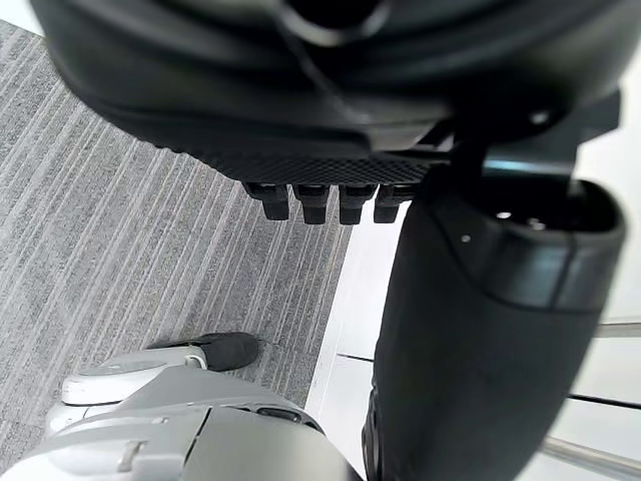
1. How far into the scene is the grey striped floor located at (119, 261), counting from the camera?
54.7 centimetres, roughly.
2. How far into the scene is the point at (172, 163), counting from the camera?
61.1 centimetres, roughly.
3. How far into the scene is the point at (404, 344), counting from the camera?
6.3 centimetres, roughly.
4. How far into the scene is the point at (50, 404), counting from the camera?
48.1 centimetres, roughly.
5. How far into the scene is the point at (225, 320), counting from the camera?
58.7 centimetres, roughly.
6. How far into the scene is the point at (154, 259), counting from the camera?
56.5 centimetres, roughly.
